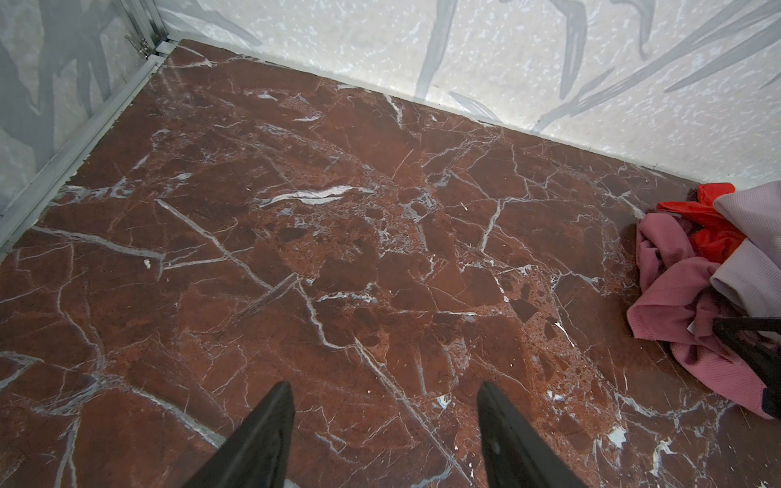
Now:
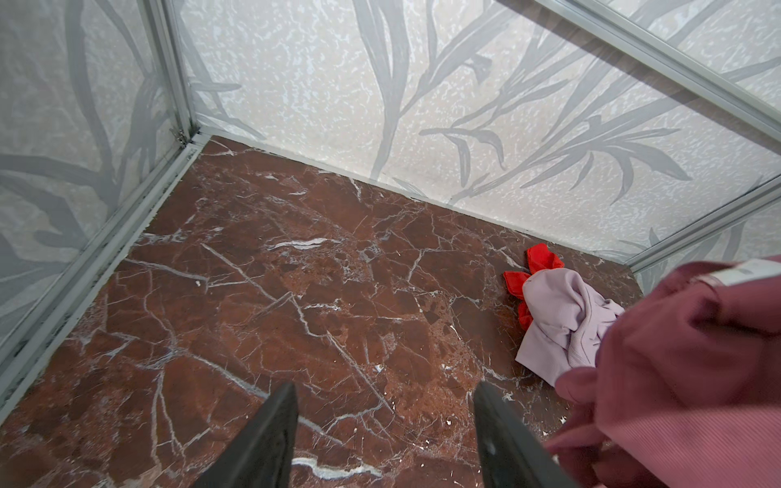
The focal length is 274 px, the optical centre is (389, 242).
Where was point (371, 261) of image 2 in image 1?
[422, 220]
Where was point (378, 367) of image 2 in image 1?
[442, 401]
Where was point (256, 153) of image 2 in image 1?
[245, 63]
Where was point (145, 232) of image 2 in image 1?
[70, 184]
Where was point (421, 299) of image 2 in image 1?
[505, 279]
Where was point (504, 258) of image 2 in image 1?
[629, 209]
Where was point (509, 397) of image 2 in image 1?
[666, 447]
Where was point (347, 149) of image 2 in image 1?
[380, 47]
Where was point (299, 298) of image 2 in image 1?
[309, 283]
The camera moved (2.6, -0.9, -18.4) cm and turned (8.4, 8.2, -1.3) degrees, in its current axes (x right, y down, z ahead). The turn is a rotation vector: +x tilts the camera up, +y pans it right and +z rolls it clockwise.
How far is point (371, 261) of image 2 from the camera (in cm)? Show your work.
Match in image 1: (422, 220)
Lens distortion: small
Without the rotation = (422, 220) rotated by (-8.4, -8.2, 1.3) degrees = (383, 261)
Disparity in x = 383 − 371 = 12 px
Pixels from centre = 383 − 389 = -6 px
Depth = (focal length × move right − pixels from centre × move ahead) ÷ disparity = (274 × 2.6 − (-6) × (-18.4)) ÷ 12 = (712.4 − 110.4) ÷ 12 = 602 ÷ 12 = 50.2 cm
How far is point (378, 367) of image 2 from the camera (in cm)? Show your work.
Match in image 1: (442, 401)
Lens distortion: small, but non-square pixels can throw off triangulation
Depth by eye ≈ 40.6 cm
